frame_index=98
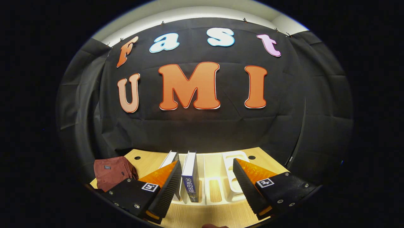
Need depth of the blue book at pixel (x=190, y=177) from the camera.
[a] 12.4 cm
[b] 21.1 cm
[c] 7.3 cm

[b] 21.1 cm

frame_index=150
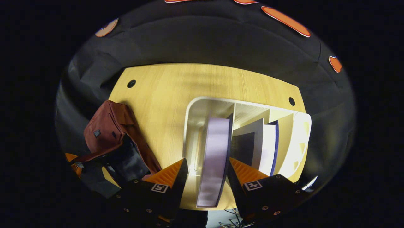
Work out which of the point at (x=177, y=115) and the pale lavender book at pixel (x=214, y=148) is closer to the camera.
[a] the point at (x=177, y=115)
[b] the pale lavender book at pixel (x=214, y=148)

[b] the pale lavender book at pixel (x=214, y=148)

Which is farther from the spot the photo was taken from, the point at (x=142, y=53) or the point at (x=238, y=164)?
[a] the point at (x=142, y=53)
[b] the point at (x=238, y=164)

[a] the point at (x=142, y=53)

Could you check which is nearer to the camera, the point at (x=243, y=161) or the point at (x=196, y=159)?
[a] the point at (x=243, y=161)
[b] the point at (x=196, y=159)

[a] the point at (x=243, y=161)

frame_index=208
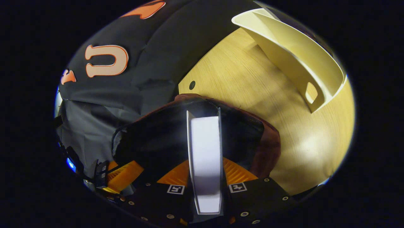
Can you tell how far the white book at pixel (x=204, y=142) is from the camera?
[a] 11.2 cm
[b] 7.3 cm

[a] 11.2 cm

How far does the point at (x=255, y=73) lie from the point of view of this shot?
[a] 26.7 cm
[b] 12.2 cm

[a] 26.7 cm

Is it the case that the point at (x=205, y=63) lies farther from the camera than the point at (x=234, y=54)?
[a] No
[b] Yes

[b] Yes

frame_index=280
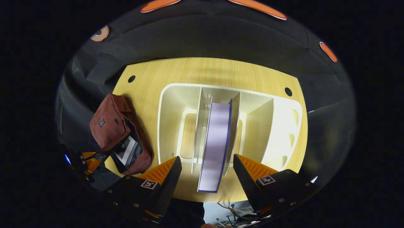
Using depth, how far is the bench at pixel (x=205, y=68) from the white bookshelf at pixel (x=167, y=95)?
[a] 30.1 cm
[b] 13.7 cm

[a] 30.1 cm

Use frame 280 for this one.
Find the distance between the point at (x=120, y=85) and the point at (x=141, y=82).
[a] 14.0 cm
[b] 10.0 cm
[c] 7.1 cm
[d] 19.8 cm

[d] 19.8 cm

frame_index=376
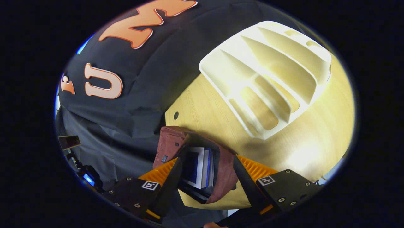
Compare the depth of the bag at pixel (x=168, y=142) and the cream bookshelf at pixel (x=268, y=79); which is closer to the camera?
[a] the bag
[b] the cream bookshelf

[b] the cream bookshelf

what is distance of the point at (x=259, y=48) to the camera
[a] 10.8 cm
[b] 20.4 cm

[b] 20.4 cm

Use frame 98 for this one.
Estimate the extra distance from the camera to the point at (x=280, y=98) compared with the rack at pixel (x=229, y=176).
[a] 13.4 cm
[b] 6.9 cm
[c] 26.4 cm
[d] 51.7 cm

[c] 26.4 cm

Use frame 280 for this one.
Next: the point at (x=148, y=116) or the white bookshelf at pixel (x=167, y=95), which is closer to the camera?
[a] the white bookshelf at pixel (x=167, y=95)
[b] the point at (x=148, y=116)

[a] the white bookshelf at pixel (x=167, y=95)

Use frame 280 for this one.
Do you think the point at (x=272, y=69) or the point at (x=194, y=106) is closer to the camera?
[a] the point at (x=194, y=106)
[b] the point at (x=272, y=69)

[a] the point at (x=194, y=106)

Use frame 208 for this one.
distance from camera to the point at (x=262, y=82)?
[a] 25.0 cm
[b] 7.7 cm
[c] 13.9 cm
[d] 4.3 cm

[a] 25.0 cm

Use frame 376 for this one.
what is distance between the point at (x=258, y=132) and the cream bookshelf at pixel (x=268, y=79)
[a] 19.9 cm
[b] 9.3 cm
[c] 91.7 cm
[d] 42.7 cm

[a] 19.9 cm

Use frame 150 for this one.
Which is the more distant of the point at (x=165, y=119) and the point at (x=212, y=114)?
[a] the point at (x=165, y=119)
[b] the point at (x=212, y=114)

[a] the point at (x=165, y=119)

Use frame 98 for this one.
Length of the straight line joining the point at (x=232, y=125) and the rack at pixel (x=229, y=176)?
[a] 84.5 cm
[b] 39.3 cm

[b] 39.3 cm

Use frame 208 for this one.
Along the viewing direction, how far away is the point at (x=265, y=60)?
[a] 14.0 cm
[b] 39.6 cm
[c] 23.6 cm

[c] 23.6 cm

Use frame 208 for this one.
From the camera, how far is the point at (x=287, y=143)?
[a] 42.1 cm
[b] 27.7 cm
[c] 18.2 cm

[c] 18.2 cm

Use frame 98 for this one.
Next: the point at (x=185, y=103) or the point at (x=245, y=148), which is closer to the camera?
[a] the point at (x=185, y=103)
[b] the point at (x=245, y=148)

[a] the point at (x=185, y=103)

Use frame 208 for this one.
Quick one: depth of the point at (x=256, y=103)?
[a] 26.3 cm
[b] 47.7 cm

[a] 26.3 cm

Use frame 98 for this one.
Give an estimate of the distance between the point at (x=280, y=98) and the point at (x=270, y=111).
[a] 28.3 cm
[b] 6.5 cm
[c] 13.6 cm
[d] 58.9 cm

[c] 13.6 cm

